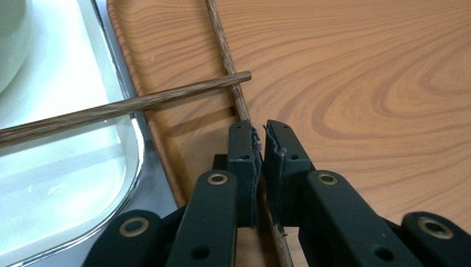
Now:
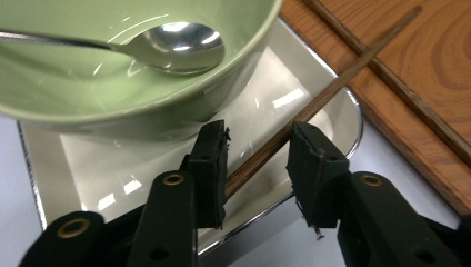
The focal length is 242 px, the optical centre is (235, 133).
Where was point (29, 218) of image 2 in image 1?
out of view
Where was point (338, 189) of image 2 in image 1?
on the gripper
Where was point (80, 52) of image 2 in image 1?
out of view
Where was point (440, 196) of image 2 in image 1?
out of view
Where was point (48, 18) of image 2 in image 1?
out of view
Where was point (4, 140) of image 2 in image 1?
out of view
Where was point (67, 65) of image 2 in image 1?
out of view
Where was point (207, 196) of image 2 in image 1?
on the gripper
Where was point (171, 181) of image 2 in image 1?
on the gripper
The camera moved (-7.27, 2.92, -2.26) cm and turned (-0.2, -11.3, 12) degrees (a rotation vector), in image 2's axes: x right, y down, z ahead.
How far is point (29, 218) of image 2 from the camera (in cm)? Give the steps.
In image 1: out of view, so can't triangulate
Depth: about 12.0 cm
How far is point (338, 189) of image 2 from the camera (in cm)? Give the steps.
In image 1: it moves with the camera, so can't triangulate
Depth: about 7.3 cm
